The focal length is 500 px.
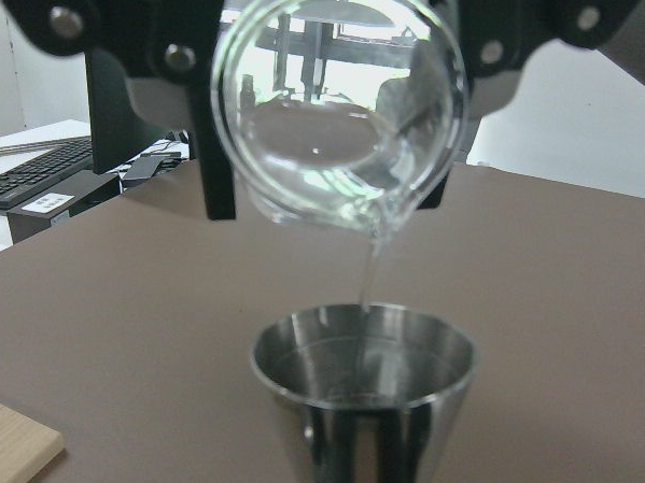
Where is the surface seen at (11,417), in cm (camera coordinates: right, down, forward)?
(-25.6, 14.5, 40.6)

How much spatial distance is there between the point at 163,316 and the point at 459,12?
524mm

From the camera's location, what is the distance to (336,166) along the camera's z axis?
12.6 cm

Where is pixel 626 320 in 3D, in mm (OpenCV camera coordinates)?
(398, 103, 658)

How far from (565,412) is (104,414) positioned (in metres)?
0.439

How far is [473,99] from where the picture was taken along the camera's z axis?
0.132m

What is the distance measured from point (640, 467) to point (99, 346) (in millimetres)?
529

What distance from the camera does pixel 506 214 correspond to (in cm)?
95.0

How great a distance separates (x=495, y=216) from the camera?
934mm

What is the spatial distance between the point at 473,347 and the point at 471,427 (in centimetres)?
38.1

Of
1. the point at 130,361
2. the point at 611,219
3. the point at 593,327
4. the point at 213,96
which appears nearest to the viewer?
the point at 213,96

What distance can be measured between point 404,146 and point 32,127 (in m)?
2.415

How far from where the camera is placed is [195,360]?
0.513 meters

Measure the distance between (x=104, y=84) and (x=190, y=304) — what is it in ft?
1.450

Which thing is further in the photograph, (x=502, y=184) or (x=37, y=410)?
(x=502, y=184)

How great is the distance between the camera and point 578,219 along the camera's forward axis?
96.1 centimetres

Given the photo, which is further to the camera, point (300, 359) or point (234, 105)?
point (300, 359)

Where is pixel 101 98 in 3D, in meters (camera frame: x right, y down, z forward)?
(-0.359, -0.233, 0.812)

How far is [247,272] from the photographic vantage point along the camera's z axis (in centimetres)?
67.7

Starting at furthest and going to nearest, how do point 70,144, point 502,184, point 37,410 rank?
point 70,144, point 502,184, point 37,410

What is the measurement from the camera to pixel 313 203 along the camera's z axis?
4.95 inches

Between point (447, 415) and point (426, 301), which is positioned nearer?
point (447, 415)

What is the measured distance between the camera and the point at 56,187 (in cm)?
96.1
